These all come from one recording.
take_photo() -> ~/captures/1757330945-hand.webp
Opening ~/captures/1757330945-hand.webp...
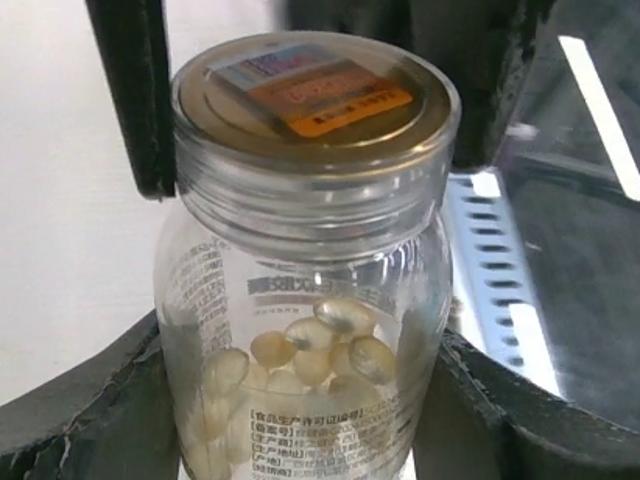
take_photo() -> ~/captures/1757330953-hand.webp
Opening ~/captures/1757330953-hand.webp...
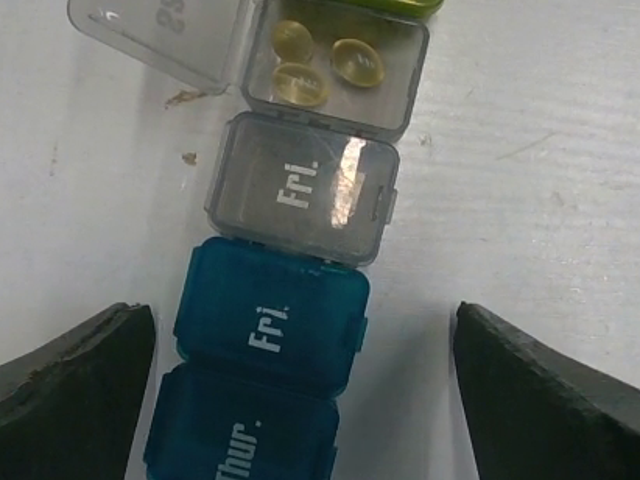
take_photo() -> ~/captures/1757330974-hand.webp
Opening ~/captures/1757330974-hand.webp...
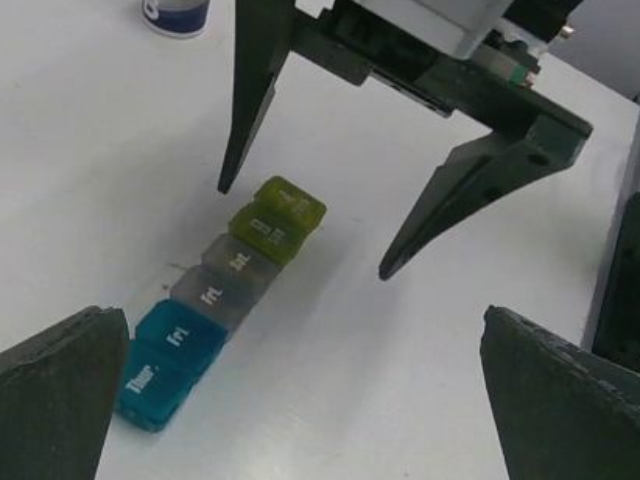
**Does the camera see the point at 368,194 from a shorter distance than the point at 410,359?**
no

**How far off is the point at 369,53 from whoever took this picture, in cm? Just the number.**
26.1

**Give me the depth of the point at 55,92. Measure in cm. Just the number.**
40.1

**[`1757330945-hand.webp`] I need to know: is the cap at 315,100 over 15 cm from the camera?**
no

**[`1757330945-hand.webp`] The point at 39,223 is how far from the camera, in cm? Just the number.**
29.1

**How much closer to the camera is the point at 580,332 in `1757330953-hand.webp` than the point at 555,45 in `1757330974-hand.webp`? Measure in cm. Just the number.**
54.8

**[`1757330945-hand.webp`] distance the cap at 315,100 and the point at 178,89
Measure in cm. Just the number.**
1.8

